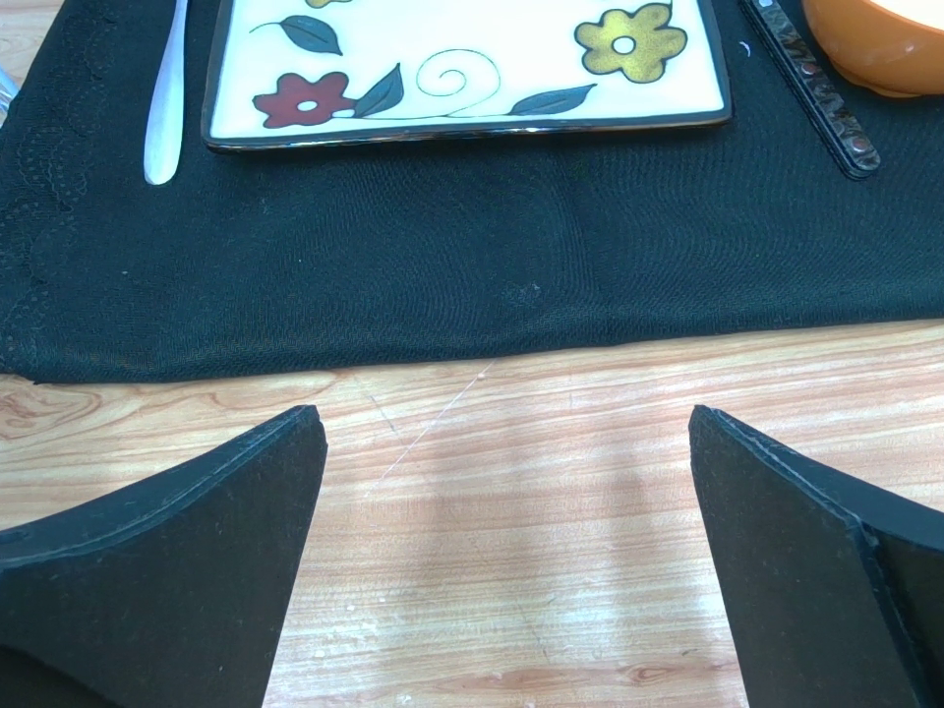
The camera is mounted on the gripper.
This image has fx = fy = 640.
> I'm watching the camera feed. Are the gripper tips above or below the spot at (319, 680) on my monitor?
Above.
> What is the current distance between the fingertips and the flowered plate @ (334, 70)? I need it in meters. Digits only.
0.200
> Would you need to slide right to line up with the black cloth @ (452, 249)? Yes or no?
No.
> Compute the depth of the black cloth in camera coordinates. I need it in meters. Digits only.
0.236
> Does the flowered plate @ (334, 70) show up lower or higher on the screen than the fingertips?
Higher.
